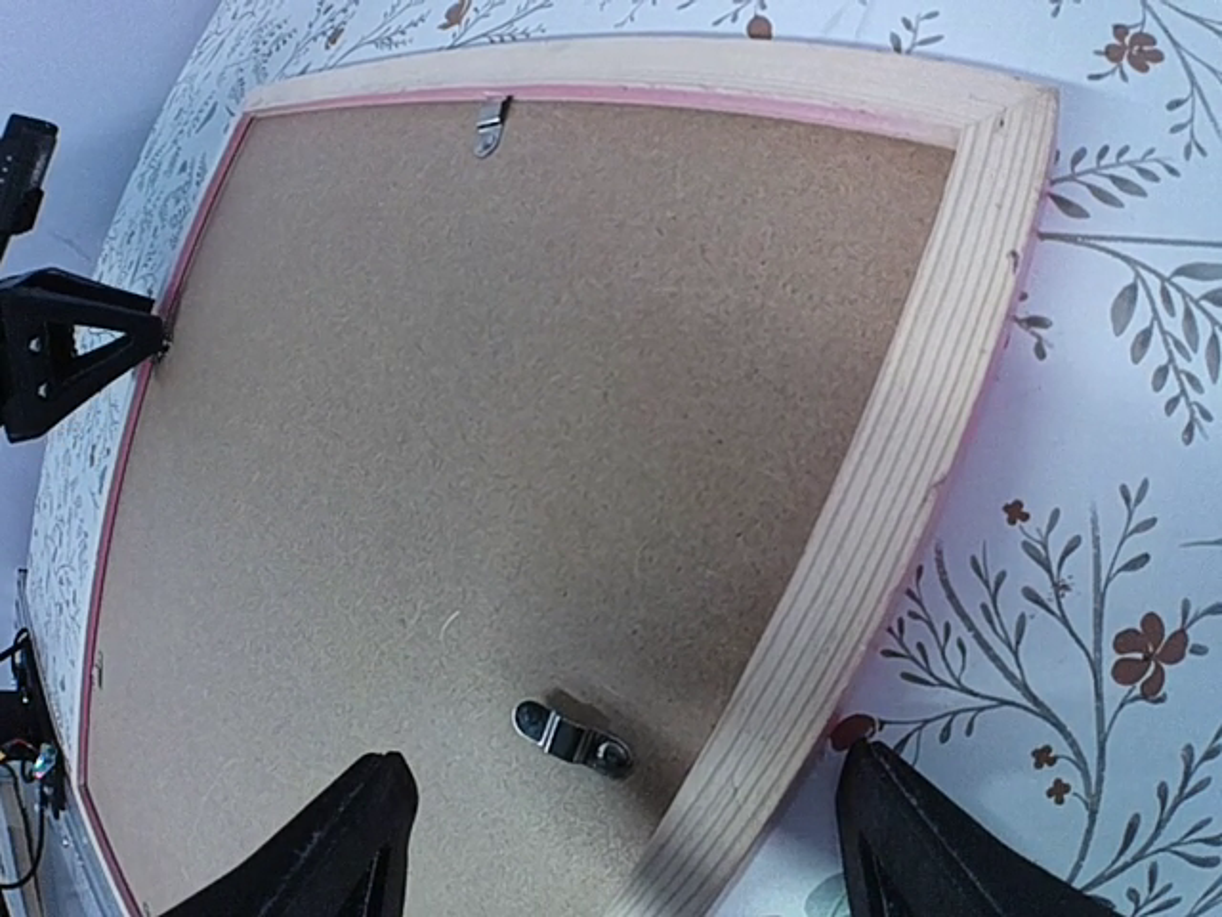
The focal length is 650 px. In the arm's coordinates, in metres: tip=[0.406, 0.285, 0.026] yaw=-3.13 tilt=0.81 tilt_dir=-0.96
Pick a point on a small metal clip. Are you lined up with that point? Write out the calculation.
Small metal clip: at (489, 125)
Going straight down, the gripper lands at: (671, 763)
Gap right in the image ≈ -0.047 m
Gap up in the image ≈ 0.155 m
Image right, in the arm's axes = (cos(yaw), sin(yaw)) = (cos(-3.13), sin(-3.13)) = (-1.000, -0.012)
Image up, in the arm's axes = (-sin(yaw), cos(yaw)) = (0.012, -1.000)
Move = gap right * image right + gap up * image up = -0.047 * (-1.000, -0.012) + 0.155 * (0.012, -1.000) = (0.049, -0.154) m
New position = tip + move = (0.406, 0.285) + (0.049, -0.154) = (0.455, 0.131) m
Distance to move = sqrt(0.049^2 + (-0.154)^2) = 0.162 m
Lined up (within 0.02 m)? 0.162 >= 0.02, so no
